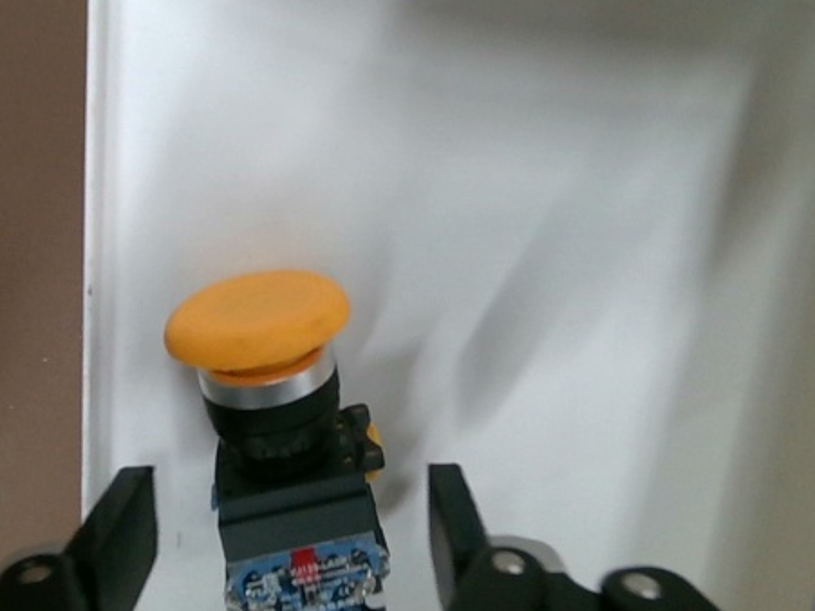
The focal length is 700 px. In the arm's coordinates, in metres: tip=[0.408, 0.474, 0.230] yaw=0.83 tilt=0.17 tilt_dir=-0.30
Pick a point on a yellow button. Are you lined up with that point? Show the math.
Yellow button: pixel (257, 322)
Going straight down, the gripper lands at: (290, 494)
Error right in the image ≈ -0.006 m
Error up in the image ≈ 0.049 m
Image right, in the arm's axes = (cos(yaw), sin(yaw)) = (cos(0.83), sin(0.83)) = (0.675, 0.738)
Image up, in the arm's axes = (-sin(yaw), cos(yaw)) = (-0.738, 0.675)
Move = error right · image right + error up · image up = -0.006 · (0.675, 0.738) + 0.049 · (-0.738, 0.675) = (-0.040, 0.029) m
Goal = tip + move = (0.408, 0.474) + (-0.040, 0.029) = (0.368, 0.503) m
Length of the move = √((-0.040)² + 0.029²) = 0.049 m
Lined up (within 0.02 m)? 0.049 ≥ 0.02, so no
